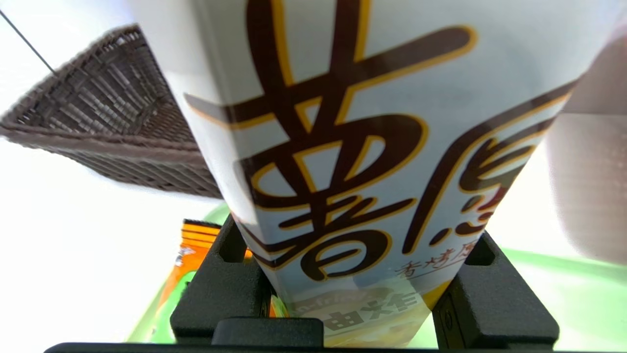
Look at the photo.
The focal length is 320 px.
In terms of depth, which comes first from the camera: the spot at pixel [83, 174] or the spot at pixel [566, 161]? the spot at pixel [566, 161]
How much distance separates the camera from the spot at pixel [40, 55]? 49.8 cm
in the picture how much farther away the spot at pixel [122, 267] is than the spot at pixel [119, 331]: 4.0 cm
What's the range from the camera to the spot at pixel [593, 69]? 26.5 cm
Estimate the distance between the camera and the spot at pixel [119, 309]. 24.9 cm
